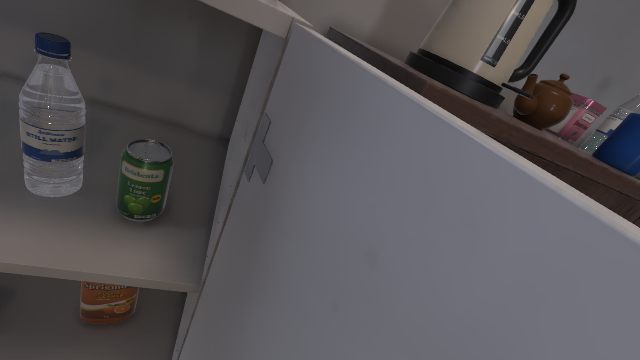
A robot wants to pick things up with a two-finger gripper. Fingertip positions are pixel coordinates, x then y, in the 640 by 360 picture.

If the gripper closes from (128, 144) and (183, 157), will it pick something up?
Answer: No

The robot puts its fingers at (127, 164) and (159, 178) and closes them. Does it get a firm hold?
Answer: No

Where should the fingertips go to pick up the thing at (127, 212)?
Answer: [[110, 162], [180, 172]]

